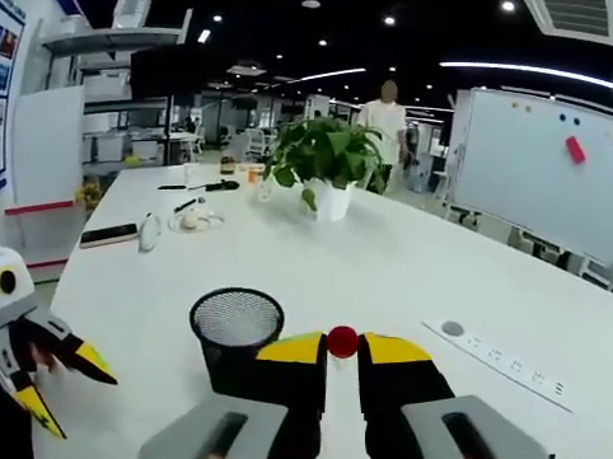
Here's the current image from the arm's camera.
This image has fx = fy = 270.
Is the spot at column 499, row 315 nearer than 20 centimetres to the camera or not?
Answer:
No.
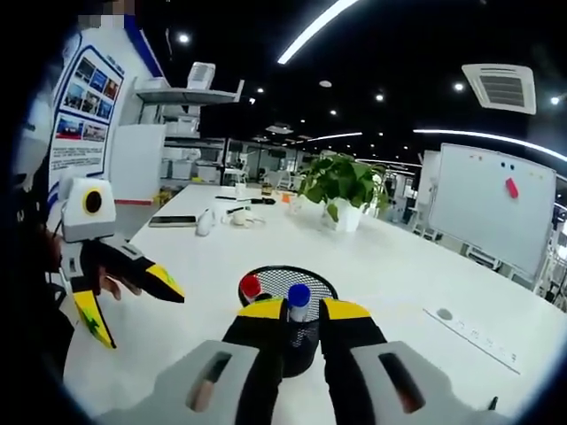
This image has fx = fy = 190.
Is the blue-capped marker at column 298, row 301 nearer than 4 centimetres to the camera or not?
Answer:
No.
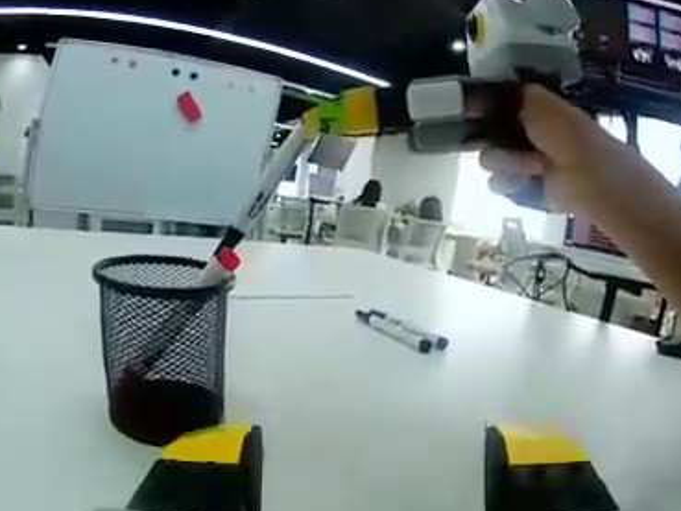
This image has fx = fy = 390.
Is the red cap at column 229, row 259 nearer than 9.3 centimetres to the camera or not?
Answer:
No.
